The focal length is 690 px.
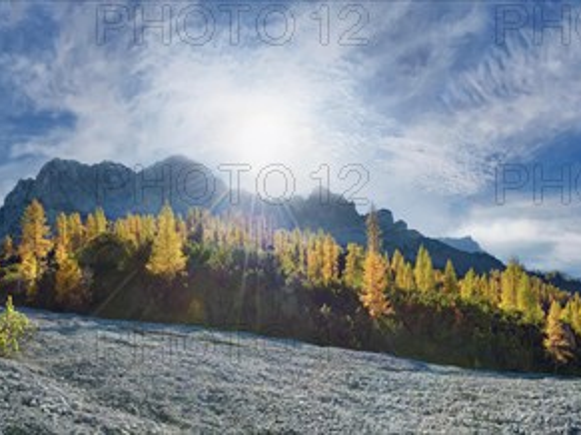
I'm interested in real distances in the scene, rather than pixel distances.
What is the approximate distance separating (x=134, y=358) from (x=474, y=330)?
50239 millimetres

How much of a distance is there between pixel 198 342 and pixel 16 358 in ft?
74.5

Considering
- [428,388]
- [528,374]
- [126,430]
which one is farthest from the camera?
[528,374]

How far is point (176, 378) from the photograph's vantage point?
1398 inches

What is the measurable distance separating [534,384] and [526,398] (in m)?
11.5

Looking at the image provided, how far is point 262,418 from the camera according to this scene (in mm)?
29985

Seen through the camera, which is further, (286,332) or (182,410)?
(286,332)

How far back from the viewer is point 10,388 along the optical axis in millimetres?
27234

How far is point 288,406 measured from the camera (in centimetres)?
3278

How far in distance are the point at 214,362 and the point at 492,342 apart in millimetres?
43718

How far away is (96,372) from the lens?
33.8 meters

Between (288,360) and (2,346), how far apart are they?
21744 mm

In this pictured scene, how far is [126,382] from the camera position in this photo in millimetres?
32386

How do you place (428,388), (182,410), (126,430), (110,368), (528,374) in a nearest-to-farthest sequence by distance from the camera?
1. (126,430)
2. (182,410)
3. (110,368)
4. (428,388)
5. (528,374)

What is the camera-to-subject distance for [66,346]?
40831 mm

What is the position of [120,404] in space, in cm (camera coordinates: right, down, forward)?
(-701, 772, 2867)

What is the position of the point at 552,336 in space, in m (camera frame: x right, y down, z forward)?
(29.62, 13.46, 78.46)

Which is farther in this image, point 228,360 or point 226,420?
point 228,360

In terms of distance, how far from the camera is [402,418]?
3324 centimetres

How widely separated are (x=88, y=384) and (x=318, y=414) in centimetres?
1048

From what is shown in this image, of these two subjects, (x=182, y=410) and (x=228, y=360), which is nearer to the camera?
(x=182, y=410)

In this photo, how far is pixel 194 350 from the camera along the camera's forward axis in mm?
49228

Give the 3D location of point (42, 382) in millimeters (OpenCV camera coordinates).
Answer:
(-10457, 6960, 29296)
